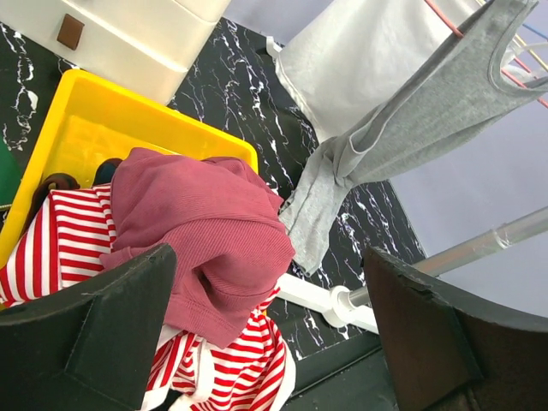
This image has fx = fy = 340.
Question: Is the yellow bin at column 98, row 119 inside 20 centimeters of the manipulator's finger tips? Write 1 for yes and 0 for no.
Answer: 0

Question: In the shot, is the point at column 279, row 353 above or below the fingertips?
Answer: below

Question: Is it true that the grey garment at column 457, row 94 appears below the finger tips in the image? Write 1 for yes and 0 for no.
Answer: 0

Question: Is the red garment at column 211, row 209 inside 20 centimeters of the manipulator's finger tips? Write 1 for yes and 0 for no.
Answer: 1

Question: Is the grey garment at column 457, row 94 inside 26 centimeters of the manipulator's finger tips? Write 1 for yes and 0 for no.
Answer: 0

